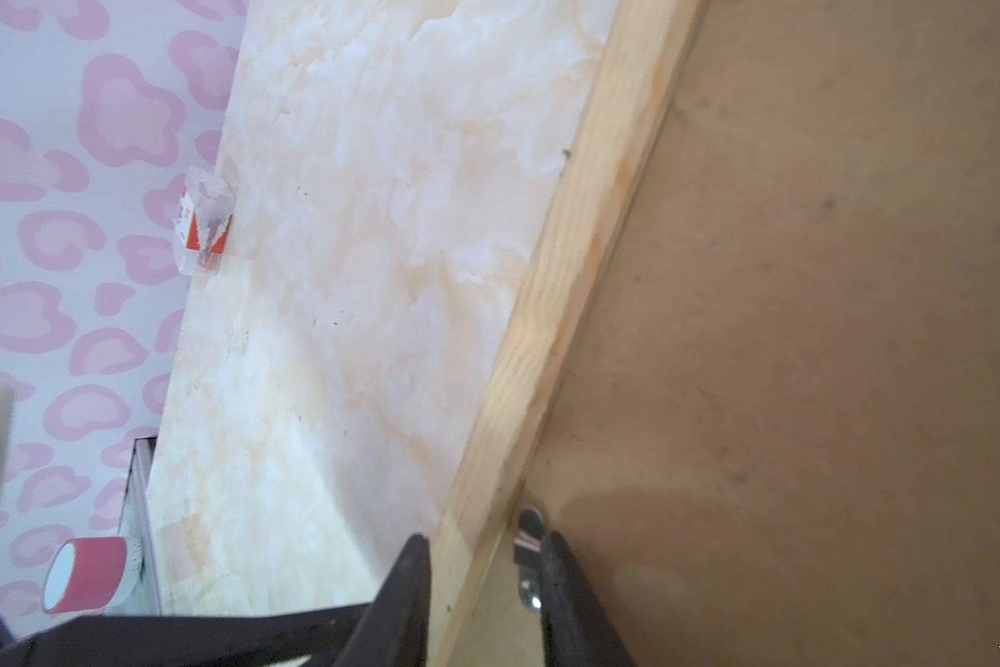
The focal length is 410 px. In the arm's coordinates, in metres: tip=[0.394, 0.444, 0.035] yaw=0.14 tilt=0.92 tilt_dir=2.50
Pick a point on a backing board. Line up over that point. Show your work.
Backing board: pixel (850, 275)
Going straight down, the gripper lands at: (518, 539)
Error right in the image ≈ 0.068 m
Error up in the image ≈ 0.054 m
Image right, in the arm's axes = (cos(yaw), sin(yaw)) = (cos(0.14), sin(0.14)) = (0.990, 0.140)
Image up, in the arm's axes = (-sin(yaw), cos(yaw)) = (-0.140, 0.990)
Move = error right · image right + error up · image up = 0.068 · (0.990, 0.140) + 0.054 · (-0.140, 0.990) = (0.060, 0.063) m
New position = tip + move = (0.394, 0.444) + (0.060, 0.063) = (0.454, 0.507) m
Distance to move = √(0.060² + 0.063²) = 0.087 m
Lined up to begin with (within 0.02 m)? 0.087 ≥ 0.02, so no
